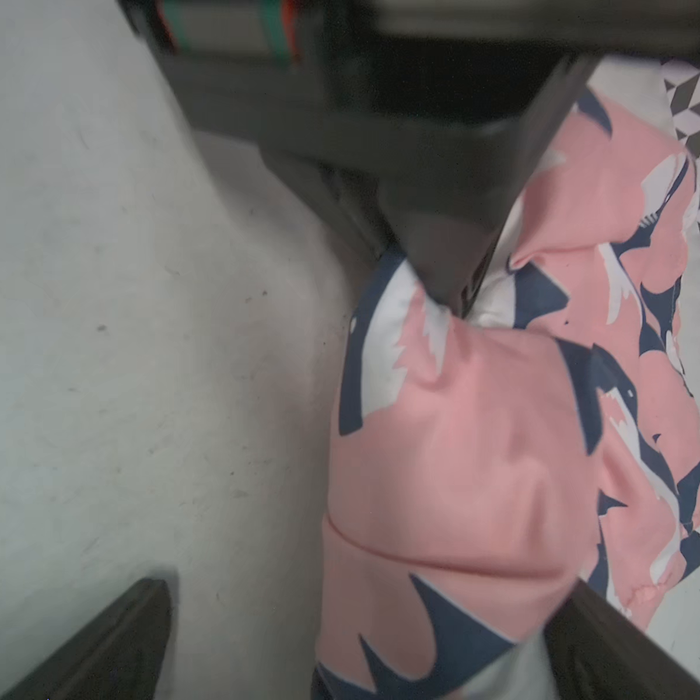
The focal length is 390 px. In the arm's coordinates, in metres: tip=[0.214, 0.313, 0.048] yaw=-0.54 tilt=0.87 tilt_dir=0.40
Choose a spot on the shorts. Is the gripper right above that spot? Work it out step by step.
Shorts: pixel (472, 453)
Going straight down, the gripper lands at: (334, 585)
Gap right in the image ≈ 0.007 m
Gap up in the image ≈ 0.030 m
Image right, in the arm's axes = (cos(yaw), sin(yaw)) = (cos(-0.54), sin(-0.54)) = (0.858, -0.514)
Image up, in the arm's axes = (-sin(yaw), cos(yaw)) = (0.514, 0.858)
Move = gap right * image right + gap up * image up = 0.007 * (0.858, -0.514) + 0.030 * (0.514, 0.858) = (0.021, 0.022) m
Target = tip + move = (0.214, 0.313) + (0.021, 0.022) = (0.235, 0.335) m
Distance to move = sqrt(0.021^2 + 0.022^2) = 0.030 m
Lined up (within 0.02 m)? 0.030 >= 0.02, so no
